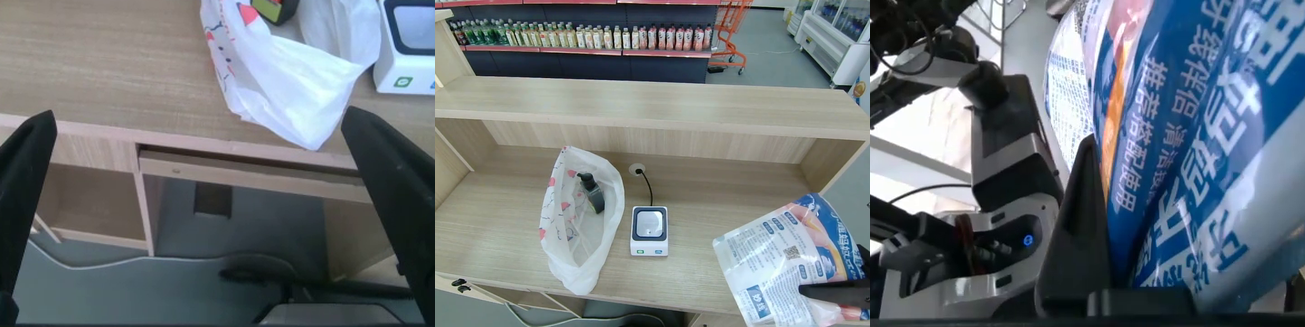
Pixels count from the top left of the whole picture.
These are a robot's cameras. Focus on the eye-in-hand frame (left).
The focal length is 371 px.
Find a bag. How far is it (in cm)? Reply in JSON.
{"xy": [276, 41], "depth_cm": 34.3}
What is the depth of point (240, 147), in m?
0.43
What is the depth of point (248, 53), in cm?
38.3
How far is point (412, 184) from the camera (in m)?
0.09
